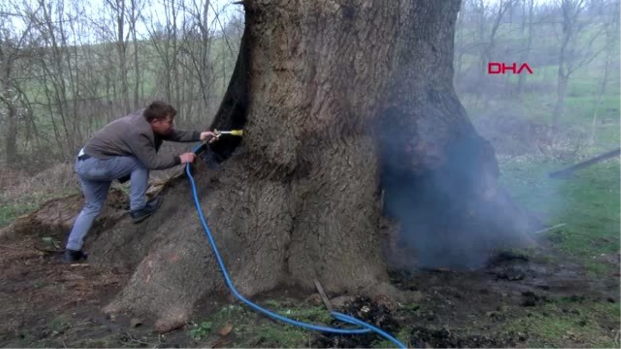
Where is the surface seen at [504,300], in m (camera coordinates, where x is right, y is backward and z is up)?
(1.65, -4.45, -1.07)

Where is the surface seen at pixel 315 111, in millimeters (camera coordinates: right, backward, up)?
(41, -4363, 526)

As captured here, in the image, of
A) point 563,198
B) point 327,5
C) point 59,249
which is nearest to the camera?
point 327,5

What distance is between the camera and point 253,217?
4.45 meters

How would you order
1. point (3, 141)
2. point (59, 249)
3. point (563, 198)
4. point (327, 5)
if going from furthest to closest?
point (3, 141) → point (563, 198) → point (59, 249) → point (327, 5)

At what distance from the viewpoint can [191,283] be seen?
4066 mm

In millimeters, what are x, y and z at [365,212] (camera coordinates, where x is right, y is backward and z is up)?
(482, -4625, -338)

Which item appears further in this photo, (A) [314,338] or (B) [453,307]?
(B) [453,307]

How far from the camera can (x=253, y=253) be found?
437 cm

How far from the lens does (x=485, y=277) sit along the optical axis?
504 cm

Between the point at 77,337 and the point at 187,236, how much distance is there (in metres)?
1.11

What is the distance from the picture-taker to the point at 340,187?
4.52m

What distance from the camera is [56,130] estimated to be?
12672mm

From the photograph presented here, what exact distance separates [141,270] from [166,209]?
92 cm

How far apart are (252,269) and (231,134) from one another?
1265mm

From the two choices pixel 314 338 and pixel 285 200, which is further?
pixel 285 200

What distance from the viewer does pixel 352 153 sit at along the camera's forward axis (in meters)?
4.57

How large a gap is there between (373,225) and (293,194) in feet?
2.61

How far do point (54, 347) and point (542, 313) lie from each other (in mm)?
3592

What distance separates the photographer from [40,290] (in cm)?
433

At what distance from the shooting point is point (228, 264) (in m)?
4.27

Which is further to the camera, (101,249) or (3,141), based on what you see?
(3,141)

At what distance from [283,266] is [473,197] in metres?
2.59
